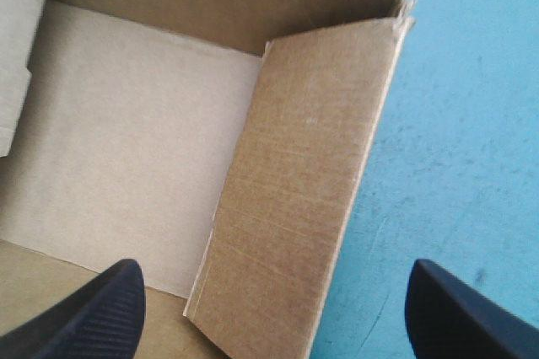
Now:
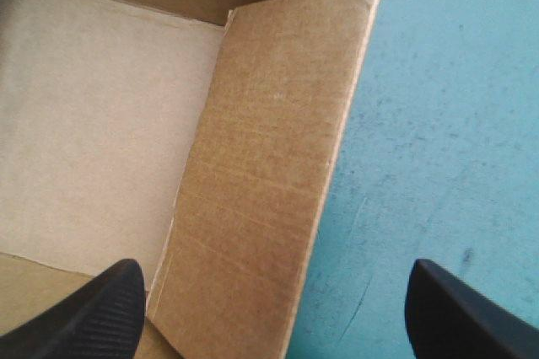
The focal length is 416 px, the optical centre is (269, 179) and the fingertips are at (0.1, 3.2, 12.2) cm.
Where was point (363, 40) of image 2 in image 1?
[389, 71]
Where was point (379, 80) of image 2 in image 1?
[401, 108]
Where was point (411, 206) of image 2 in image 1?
[428, 227]
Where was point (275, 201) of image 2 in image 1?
[306, 212]
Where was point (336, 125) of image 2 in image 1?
[362, 146]
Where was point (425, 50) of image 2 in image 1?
[445, 80]
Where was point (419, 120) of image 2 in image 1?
[438, 147]
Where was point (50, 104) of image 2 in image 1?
[100, 124]
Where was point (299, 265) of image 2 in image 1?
[327, 266]
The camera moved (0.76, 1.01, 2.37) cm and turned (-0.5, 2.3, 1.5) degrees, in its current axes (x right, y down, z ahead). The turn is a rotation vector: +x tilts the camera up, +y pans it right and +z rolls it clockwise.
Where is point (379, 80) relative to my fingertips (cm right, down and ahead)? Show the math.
Match in image 1: (401, 108)
Lens distortion: small
Corrected for the turn = (401, 108) rotated by (0.5, -2.3, -1.5) degrees = (381, 102)
Parallax in y = 102 - 80 = 22 px
Pixels from centre = 102 - 179 = -77 px
Depth = (focal length * move down - pixels from centre * move ahead) / parallax = (416 * 1.01 - (-77) * 2.37) / 22 = (420.16 - (-182.49)) / 22 = 602.65 / 22 = 27.4 cm
Right of the camera = (x - centre x) * depth / focal length = (379 - 269) * 27.4 / 416 = 7.2 cm
Down from the camera = (y - centre y) * depth / focal length = (80 - 179) * 27.4 / 416 = -6.5 cm
Offset = (right, down, depth) - fingertips = (7.2, -6.5, 27.4) - (0.1, 3.2, 12.2) = (7.1, -9.7, 15.2) cm
Between the fingers? no
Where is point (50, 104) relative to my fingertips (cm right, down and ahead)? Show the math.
Match in image 1: (100, 124)
Lens distortion: small
Corrected for the turn = (100, 124) rotated by (0.5, -2.3, -1.5) degrees = (79, 124)
Parallax in x = 79 - 50 = 29 px
Pixels from centre = 79 - 269 = -190 px
Depth = (focal length * move right - pixels from centre * move ahead) / parallax = (416 * 0.76 - (-190) * 2.37) / 29 = (316.16 - (-450.3)) / 29 = 766.46 / 29 = 26.4 cm
Right of the camera: about -13.7 cm
Down from the camera: about -4.7 cm
Offset = (right, down, depth) - fingertips = (-13.7, -4.7, 26.4) - (0.1, 3.2, 12.2) = (-13.8, -7.9, 14.2) cm
Between the fingers? no
